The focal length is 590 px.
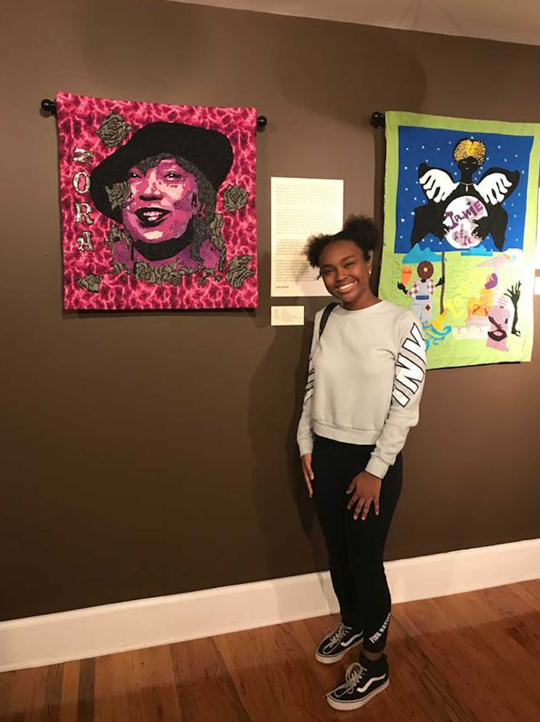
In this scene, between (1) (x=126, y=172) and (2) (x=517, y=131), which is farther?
(2) (x=517, y=131)

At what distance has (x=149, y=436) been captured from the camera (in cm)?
208

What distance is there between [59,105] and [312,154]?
33.3 inches

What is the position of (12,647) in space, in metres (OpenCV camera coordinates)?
(-0.89, 0.98, 2.03)

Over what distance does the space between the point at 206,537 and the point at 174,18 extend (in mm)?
1790

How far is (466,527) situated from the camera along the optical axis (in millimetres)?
2531

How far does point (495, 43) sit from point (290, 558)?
212 centimetres

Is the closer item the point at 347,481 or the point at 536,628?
the point at 347,481

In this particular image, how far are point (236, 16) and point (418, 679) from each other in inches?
90.6

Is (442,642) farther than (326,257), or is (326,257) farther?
(442,642)

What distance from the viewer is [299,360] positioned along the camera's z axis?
219 cm

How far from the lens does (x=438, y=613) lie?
93.6 inches

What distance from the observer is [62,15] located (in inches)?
71.3

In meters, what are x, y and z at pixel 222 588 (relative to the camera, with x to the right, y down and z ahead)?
(-0.18, 0.86, 2.23)

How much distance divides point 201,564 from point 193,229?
48.2 inches

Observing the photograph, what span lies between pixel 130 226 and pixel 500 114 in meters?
1.49

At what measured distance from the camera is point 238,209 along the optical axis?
2012mm

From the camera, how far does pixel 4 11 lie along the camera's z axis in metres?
1.77

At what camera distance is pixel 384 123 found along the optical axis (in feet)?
7.02

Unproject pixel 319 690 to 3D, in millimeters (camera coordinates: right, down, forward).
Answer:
(164, 1086, 1938)

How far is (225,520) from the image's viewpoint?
2.21m
